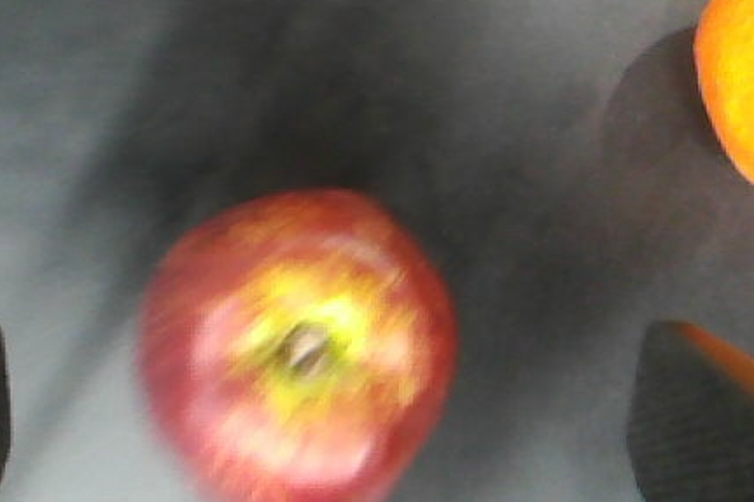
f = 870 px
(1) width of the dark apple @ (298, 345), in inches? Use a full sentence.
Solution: The real-world width of the dark apple @ (298, 345) is close to 2.6 inches.
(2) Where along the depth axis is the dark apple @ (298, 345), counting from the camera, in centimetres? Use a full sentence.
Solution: The dark apple @ (298, 345) lies at roughly 17.2 centimetres from the camera.
